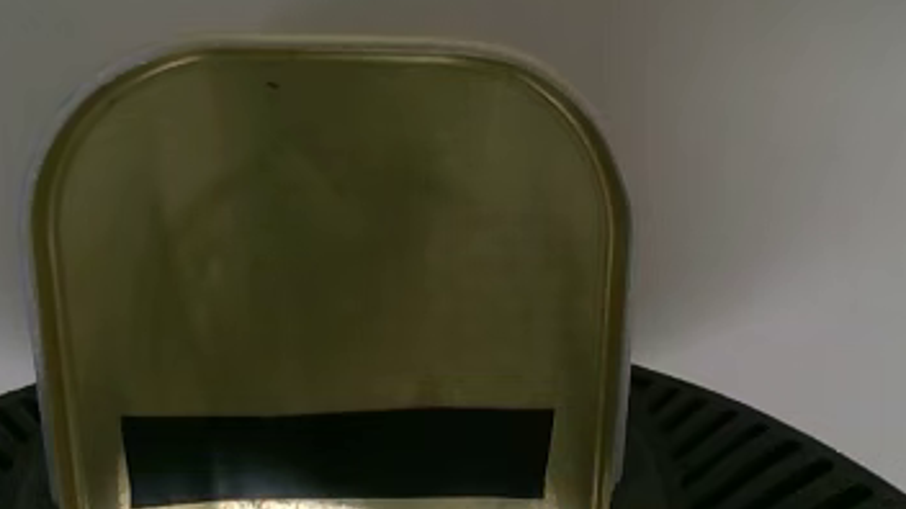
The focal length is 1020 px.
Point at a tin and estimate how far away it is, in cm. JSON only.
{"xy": [351, 227], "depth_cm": 8.9}
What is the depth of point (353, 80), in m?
0.09
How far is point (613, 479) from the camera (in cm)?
9.7
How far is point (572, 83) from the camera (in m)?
0.14
